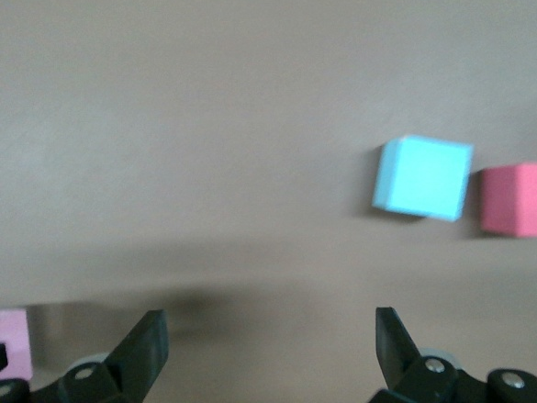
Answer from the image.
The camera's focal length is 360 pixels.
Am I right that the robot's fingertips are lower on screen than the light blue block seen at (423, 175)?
yes

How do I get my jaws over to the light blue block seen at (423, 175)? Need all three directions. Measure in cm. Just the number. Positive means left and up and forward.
-11.6, 5.2, 13.1

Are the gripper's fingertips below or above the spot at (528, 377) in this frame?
above

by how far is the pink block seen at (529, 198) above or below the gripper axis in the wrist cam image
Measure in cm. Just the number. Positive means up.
3.3

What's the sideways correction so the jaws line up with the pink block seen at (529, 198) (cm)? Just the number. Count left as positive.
-20.2

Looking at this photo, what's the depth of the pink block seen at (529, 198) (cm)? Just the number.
28.6

